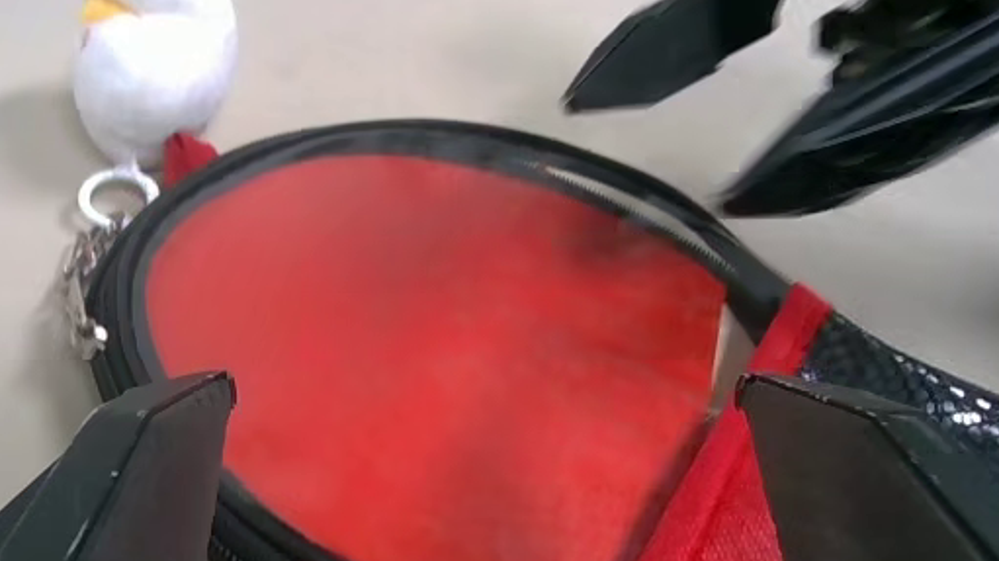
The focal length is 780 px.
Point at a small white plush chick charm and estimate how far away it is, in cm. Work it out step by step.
Location: (153, 45)
Endpoints: (80, 38), (235, 63)
Apparent size = sqrt((235 - 80)^2 + (63 - 38)^2) = 157 px
Actual size: about 4.1 cm
Depth = focal length * actual size / apparent size = 780 * 4.1 / 157 = 20.4 cm
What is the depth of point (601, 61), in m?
0.21
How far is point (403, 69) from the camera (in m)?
0.31
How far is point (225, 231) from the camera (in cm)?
20.2
